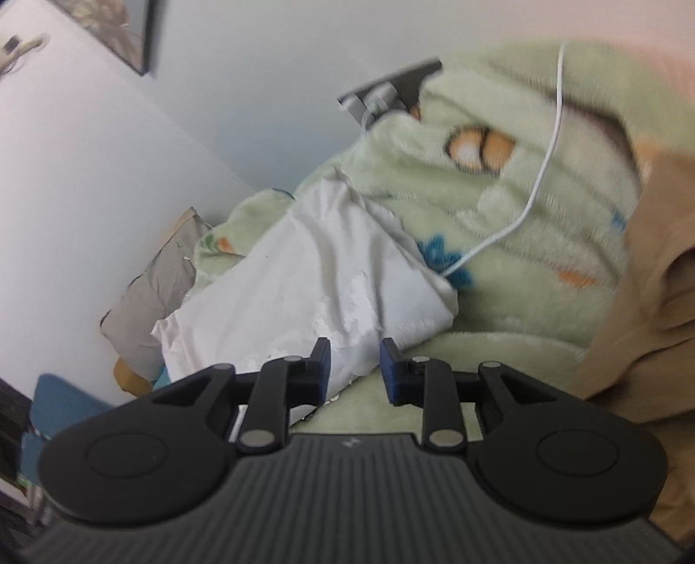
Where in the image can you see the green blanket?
(543, 226)

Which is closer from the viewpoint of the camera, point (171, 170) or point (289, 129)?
point (289, 129)

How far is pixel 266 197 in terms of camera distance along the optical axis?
41.9cm

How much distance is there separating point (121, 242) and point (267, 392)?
4.695 ft

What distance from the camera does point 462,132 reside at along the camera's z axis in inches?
9.03

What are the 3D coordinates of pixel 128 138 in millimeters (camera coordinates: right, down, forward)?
(-968, -570, 1054)

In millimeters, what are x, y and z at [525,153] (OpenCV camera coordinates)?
(123, -84, 198)

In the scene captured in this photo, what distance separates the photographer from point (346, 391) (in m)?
0.195

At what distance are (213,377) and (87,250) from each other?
1.455 m

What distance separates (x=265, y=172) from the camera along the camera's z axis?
1.174m

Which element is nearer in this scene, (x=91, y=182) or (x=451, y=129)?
(x=451, y=129)

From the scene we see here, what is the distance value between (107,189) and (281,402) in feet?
4.803

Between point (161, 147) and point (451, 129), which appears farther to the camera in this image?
point (161, 147)

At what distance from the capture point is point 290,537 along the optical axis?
1.31 inches

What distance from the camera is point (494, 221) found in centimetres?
21.7

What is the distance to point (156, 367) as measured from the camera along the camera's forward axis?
108.4 cm

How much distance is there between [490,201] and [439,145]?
0.209 ft

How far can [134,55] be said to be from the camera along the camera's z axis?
69.9cm

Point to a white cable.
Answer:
[549,152]
